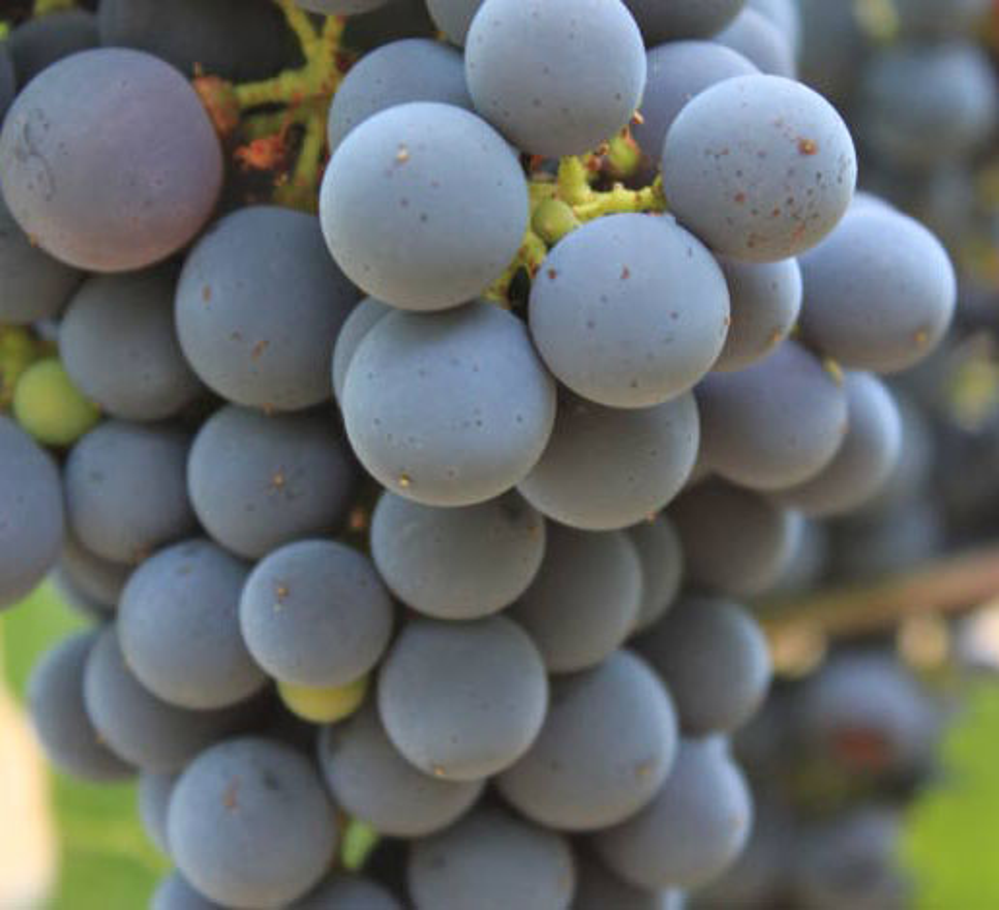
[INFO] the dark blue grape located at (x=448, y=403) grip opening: 13 millimetres
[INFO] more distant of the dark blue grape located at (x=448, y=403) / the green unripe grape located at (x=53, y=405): the green unripe grape
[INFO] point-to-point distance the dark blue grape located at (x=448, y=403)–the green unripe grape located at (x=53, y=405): 41 millimetres
